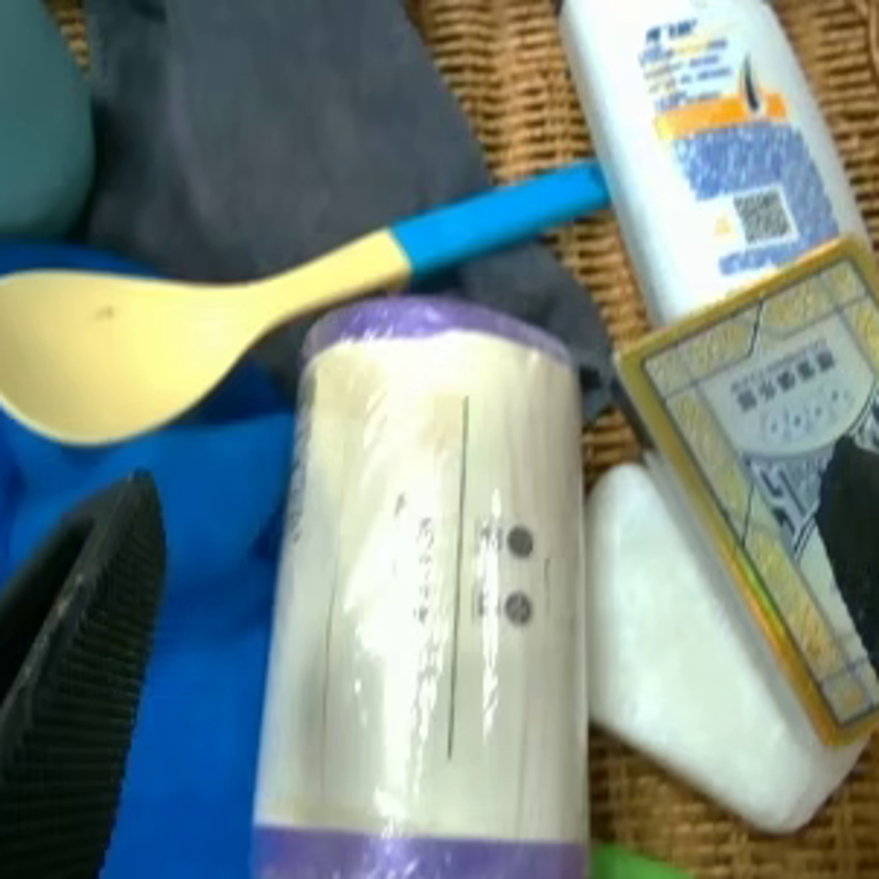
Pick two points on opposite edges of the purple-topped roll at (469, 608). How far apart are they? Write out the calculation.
Actual size ≈ 6.0 cm
Edge pixels: (280, 596), (579, 616)
Size in pixels = √((579 − 280)² + (616 − 596)²) = 300 px
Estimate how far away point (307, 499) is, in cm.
19.1
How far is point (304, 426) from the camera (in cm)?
20.0
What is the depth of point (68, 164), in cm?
22.2
